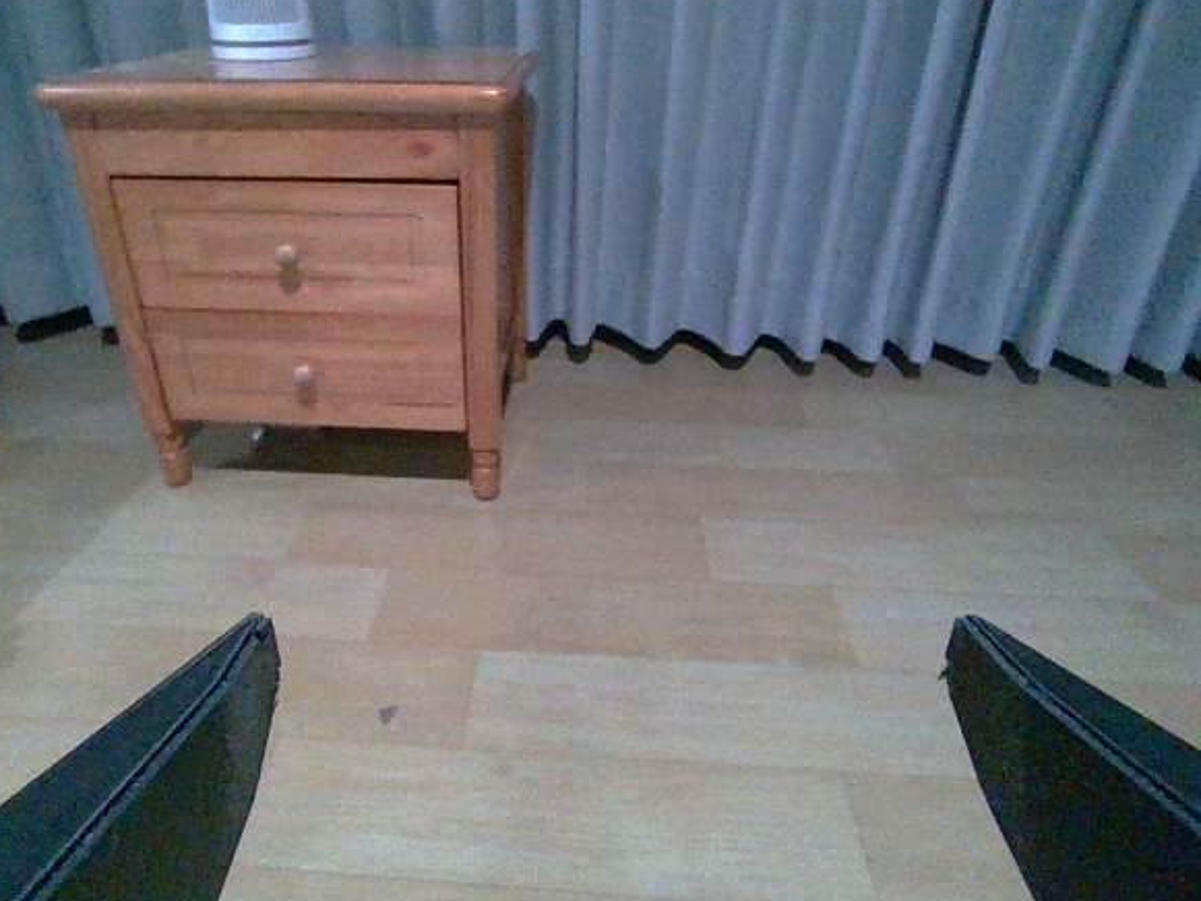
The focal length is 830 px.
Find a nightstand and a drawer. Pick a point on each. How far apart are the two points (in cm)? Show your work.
Nightstand: at (306, 220), depth ≈ 89.0 cm
Drawer: at (211, 244), depth ≈ 91.1 cm
Offset across the image ≈ 11.4 cm
Depth offset = 91.1 − 89.0 = 2.1 cm
Distance = √(offset across the image² + depth offset²) = √(11.4² + 2.1²) = 11.6 cm
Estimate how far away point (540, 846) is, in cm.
66.5
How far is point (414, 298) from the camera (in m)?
0.922
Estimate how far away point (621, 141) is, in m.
1.134
